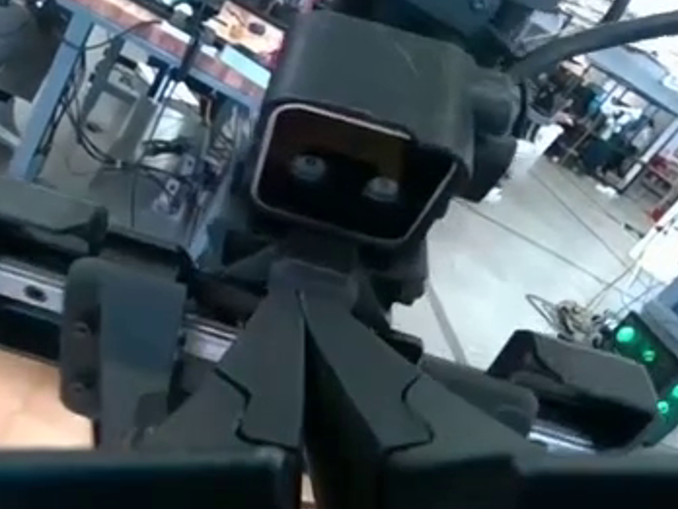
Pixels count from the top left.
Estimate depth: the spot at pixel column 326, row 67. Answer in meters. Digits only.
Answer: 0.146
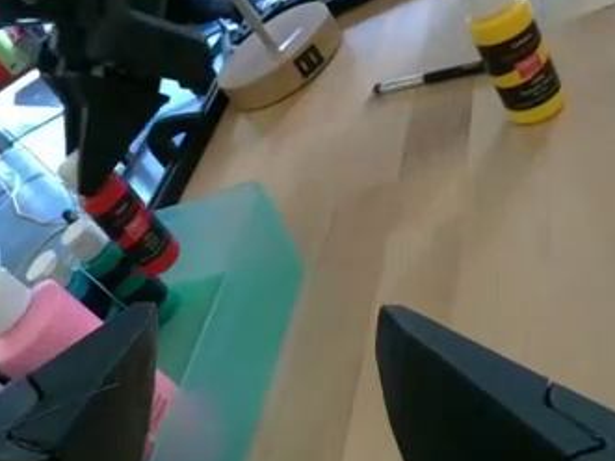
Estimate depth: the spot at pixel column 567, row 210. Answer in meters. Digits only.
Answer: 0.336
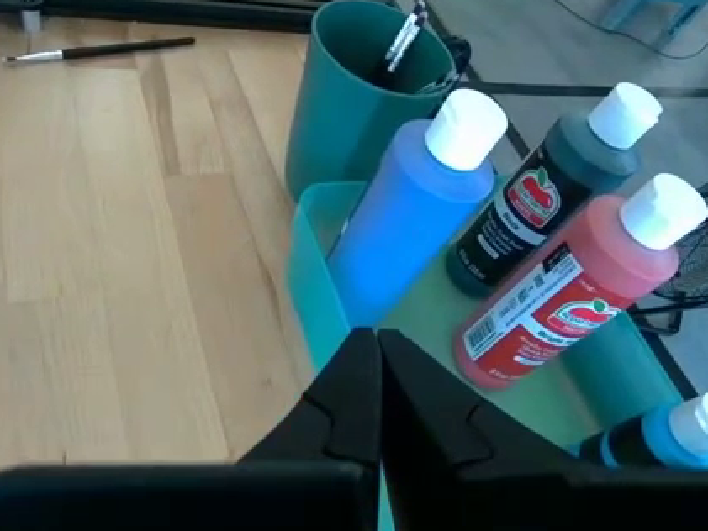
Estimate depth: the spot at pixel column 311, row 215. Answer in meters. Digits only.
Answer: 0.309
